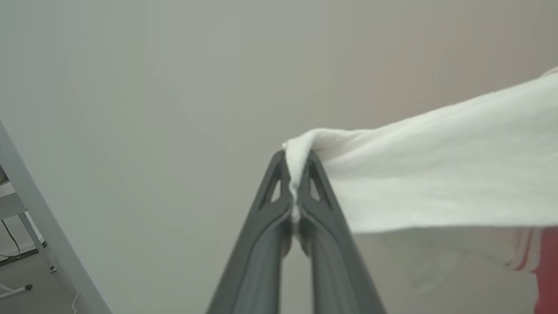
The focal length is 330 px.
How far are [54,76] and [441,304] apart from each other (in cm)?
52.8

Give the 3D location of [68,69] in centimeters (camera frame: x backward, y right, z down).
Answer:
(-30.3, -20.1, -8.4)

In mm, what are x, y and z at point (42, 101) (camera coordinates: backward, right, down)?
(-310, -231, -55)

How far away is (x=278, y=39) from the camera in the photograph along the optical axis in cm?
31.5

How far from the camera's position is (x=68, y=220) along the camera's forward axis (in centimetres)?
35.9

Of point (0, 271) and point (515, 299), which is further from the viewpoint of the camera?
point (0, 271)

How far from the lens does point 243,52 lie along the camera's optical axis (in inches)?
12.43

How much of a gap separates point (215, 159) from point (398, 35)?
0.23 m

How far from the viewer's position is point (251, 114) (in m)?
0.34

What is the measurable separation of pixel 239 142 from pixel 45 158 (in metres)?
0.20

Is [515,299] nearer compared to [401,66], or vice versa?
[401,66]

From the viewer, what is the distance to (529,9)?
328 mm

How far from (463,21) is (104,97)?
14.77 inches

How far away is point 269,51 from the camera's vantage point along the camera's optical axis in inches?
12.50

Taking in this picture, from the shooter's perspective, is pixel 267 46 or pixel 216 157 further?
pixel 216 157

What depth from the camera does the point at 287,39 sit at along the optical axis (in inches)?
12.42

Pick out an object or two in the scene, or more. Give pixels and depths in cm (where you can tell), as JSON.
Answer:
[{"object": "pale wall", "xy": [189, 30], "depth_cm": 30.4}, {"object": "garment", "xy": [487, 169]}]

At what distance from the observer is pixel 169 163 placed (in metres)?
0.35
